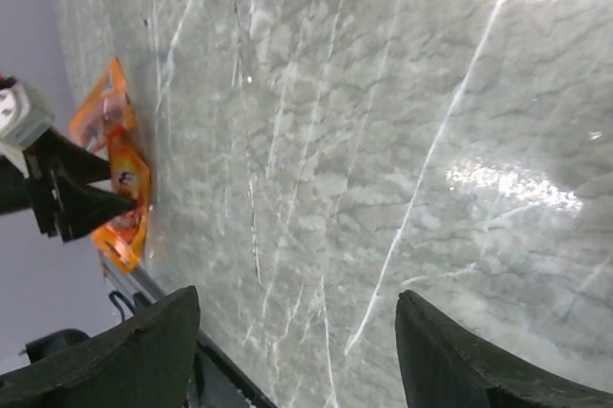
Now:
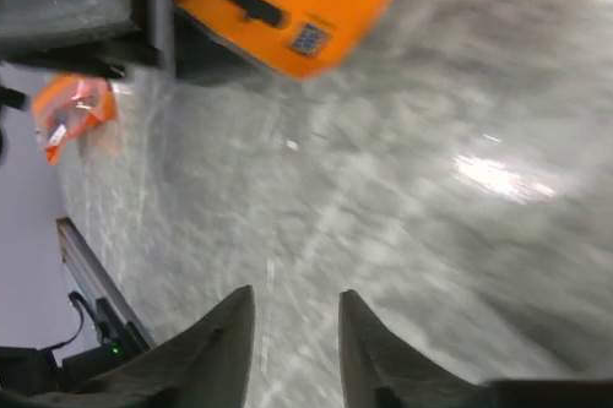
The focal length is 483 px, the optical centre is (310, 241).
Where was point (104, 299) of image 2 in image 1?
[140, 293]
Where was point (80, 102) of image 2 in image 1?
[106, 116]
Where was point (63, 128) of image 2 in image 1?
[94, 140]
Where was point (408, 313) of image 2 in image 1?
[334, 168]
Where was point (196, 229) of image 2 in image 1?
[199, 183]
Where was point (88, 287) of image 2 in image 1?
[127, 288]
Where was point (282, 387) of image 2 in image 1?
[273, 286]
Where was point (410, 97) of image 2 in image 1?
[306, 11]
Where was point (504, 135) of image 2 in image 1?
[355, 12]
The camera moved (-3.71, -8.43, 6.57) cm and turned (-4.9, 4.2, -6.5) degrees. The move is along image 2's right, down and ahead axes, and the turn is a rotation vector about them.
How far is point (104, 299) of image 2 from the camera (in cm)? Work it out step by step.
Match in image 1: (140, 293)
Lens distortion: small
Corrected for the turn = (140, 293) rotated by (4.9, -4.2, 6.5) degrees = (97, 230)
Shift in y = 230 - 299 = -69 px
Pixels from centre = 230 - 241 = -11 px
Depth = (focal length * move down - pixels from centre * move ahead) / shift = (483 * (-8.43) - (-11) * 6.57) / (-69) = (-4071.69 - (-72.27)) / (-69) = -3999.42 / (-69) = 58.0 cm
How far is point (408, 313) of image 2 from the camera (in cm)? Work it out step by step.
Match in image 1: (334, 168)
Lens distortion: small
Corrected for the turn = (334, 168) rotated by (4.9, -4.2, 6.5) degrees = (309, 127)
Shift in y = 127 - 313 = -186 px
Pixels from centre = 127 - 241 = -114 px
Depth = (focal length * move down - pixels from centre * move ahead) / shift = (483 * (-8.43) - (-114) * 6.57) / (-186) = (-4071.69 - (-748.98)) / (-186) = -3322.71 / (-186) = 17.9 cm
